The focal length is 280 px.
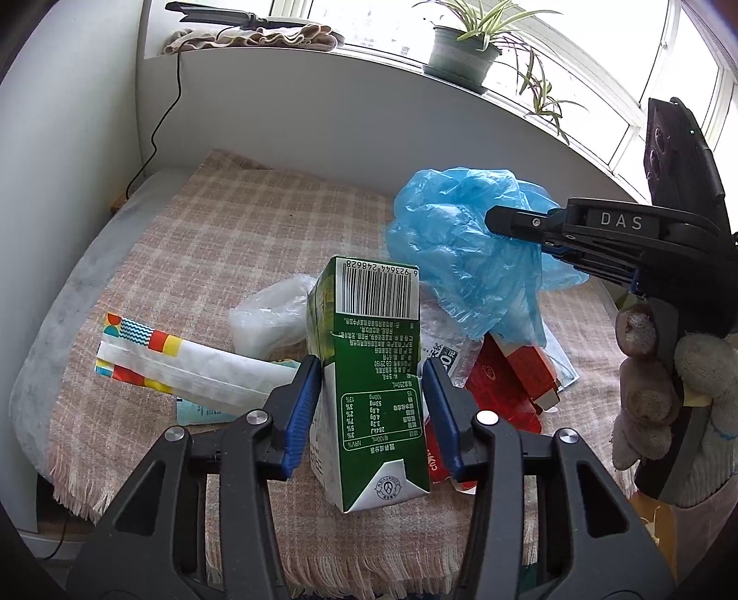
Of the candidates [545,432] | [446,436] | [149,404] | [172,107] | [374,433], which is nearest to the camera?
[446,436]

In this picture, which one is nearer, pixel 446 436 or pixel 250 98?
pixel 446 436

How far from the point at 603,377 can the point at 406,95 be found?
427 mm

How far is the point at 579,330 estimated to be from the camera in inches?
12.30

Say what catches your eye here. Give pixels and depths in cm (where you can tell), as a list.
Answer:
- plaid cloth (230, 221): 27.5 cm
- green milk carton (375, 369): 11.0 cm
- black cord (178, 76)
- colourful paper wrapper (184, 364): 13.3 cm
- clear plastic bag (272, 314)
- potted plant (461, 51)

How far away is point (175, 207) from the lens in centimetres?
27.0

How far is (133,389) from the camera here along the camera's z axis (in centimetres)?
14.4

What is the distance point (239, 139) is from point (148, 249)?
0.197 m

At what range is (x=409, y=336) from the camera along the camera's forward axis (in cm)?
11.9

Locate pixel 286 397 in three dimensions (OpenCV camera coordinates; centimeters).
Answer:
(-2.6, 3.1, 8.4)

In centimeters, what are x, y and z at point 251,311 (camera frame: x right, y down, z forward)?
(-8.0, 0.9, 18.3)

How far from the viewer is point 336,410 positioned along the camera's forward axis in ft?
0.322

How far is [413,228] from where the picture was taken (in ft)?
0.700

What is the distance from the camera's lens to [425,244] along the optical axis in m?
0.202

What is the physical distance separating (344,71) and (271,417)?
0.353m

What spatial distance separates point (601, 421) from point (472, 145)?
374mm

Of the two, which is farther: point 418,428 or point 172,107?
point 172,107

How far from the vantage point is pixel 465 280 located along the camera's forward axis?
0.181 metres
